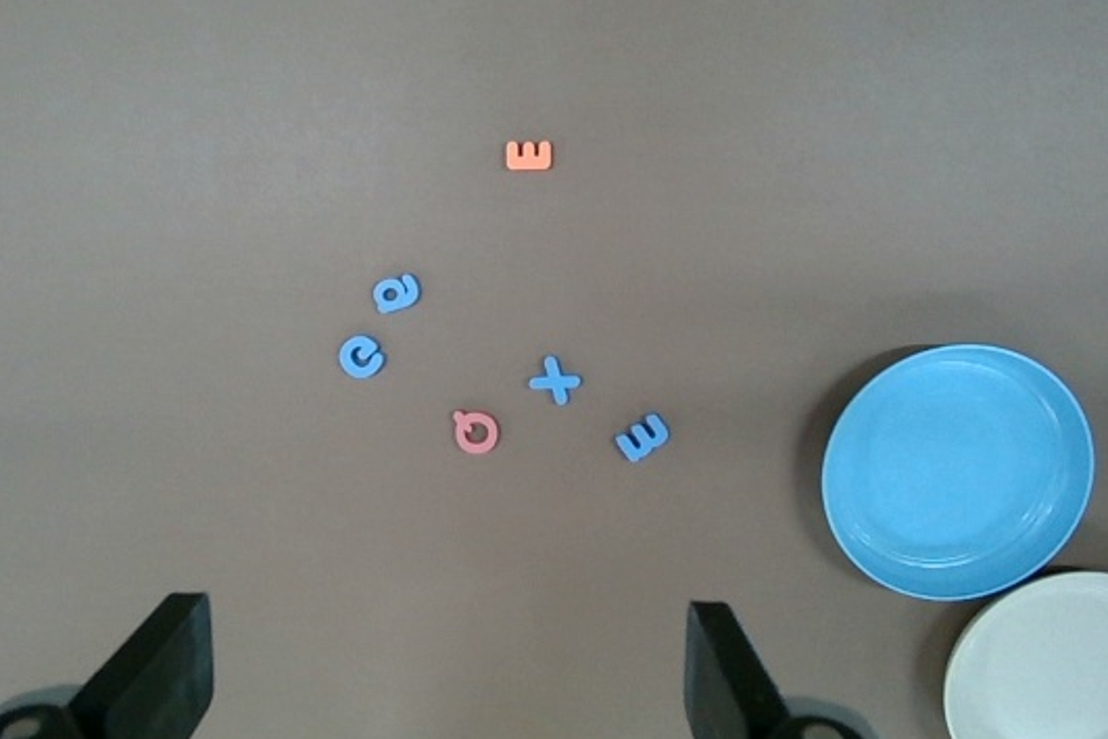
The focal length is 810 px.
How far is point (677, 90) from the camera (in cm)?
58.2
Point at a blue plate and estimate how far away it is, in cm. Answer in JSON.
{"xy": [960, 456], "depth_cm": 61.1}
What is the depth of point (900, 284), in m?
0.597
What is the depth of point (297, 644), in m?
0.664
